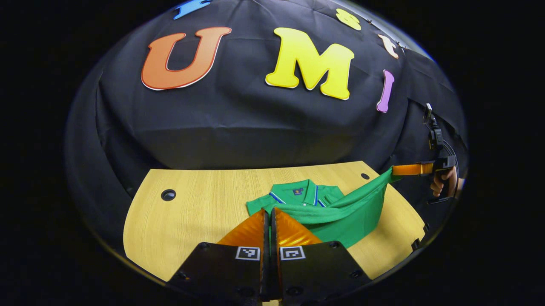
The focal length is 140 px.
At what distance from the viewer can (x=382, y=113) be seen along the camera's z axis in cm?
54.4

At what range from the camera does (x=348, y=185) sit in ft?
1.610

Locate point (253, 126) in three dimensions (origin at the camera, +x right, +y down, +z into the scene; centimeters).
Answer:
(-6.1, -10.6, 43.1)

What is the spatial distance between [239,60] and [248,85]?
9.7 centimetres

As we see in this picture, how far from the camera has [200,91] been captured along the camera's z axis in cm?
31.6

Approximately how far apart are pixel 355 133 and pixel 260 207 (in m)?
0.567

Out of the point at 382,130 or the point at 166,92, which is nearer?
the point at 166,92

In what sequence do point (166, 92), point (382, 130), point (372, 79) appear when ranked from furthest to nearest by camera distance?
point (382, 130)
point (372, 79)
point (166, 92)

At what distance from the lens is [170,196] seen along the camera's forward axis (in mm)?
316

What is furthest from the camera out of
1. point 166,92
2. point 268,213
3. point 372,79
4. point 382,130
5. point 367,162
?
point 367,162

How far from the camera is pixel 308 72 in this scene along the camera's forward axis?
1.178 feet

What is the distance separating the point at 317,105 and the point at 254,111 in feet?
0.749

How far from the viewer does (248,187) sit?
1.414 feet

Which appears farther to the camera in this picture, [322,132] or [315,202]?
[322,132]

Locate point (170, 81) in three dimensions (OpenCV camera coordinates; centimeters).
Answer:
(-30.5, -25.1, 26.1)

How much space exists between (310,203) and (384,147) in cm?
81.4

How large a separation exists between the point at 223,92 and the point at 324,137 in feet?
1.401

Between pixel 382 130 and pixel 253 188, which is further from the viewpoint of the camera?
pixel 382 130

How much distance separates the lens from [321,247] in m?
0.063

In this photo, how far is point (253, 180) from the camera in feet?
1.517

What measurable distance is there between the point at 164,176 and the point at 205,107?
0.327 m

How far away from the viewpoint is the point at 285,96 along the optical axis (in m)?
0.396

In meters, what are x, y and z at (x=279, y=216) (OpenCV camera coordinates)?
(0.007, 0.070, 0.125)
